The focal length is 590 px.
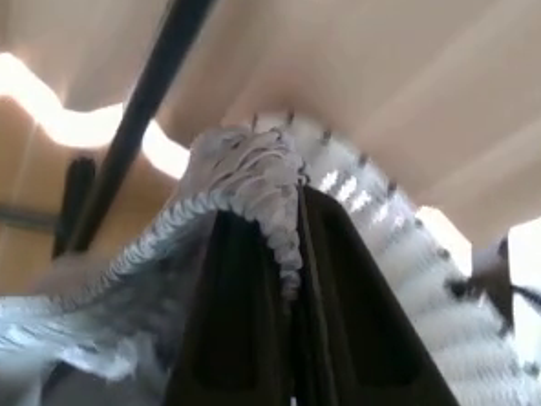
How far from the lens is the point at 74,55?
67.4 cm

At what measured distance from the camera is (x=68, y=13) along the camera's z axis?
606 millimetres

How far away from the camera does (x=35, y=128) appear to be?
764 millimetres

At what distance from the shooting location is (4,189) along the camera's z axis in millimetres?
731

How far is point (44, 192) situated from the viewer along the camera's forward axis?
75.3 centimetres
